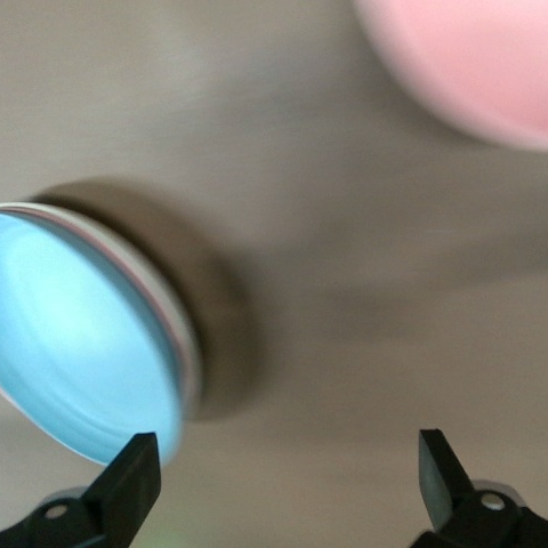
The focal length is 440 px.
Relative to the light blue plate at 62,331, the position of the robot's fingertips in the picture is lower.
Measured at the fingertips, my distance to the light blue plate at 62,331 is 222mm.
